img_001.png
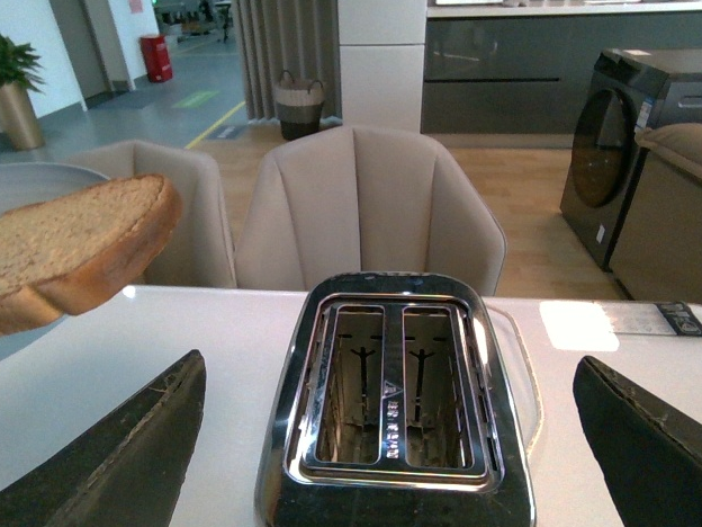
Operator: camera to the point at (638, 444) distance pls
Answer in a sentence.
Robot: I'd estimate 80 millimeters.
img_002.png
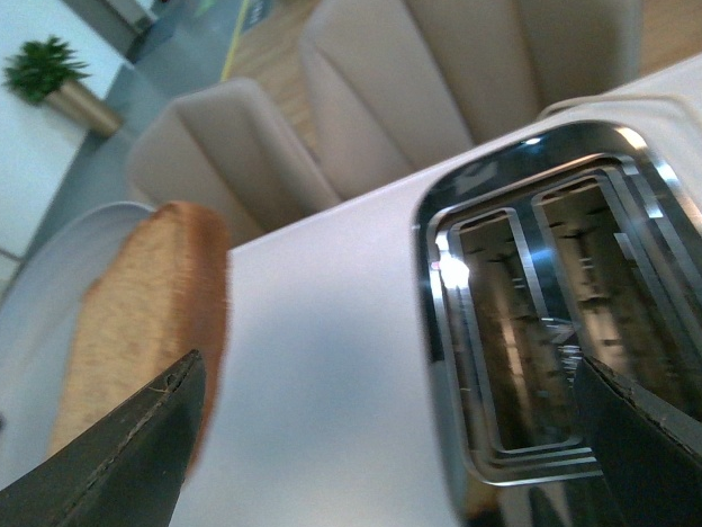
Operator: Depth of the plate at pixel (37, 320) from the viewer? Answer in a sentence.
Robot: That's 297 millimeters.
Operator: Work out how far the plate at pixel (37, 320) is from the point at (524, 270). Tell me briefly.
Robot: Roughly 313 millimeters.
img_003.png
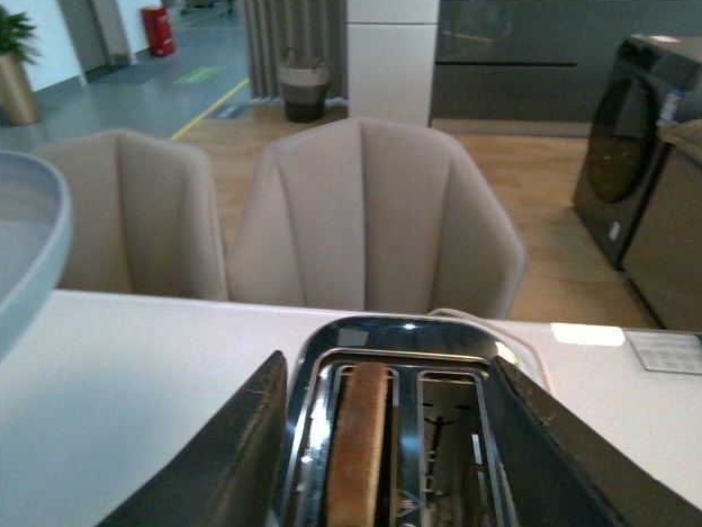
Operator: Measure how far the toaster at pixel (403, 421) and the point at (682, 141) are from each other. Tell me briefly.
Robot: ~1771 millimeters
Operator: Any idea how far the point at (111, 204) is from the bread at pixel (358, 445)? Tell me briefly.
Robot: 735 millimeters
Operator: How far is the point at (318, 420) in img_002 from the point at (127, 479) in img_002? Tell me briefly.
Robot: Just about 461 millimeters.
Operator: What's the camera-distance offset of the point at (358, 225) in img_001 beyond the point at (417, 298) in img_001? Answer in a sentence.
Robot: The point at (358, 225) in img_001 is farther by 522 millimeters.
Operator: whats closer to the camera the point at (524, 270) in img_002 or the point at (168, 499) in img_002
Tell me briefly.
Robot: The point at (168, 499) in img_002, it seems.
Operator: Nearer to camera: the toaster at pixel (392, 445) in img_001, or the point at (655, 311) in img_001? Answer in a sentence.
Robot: The toaster at pixel (392, 445) in img_001 is nearer.
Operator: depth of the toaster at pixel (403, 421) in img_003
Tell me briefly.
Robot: 262 millimeters from the camera.
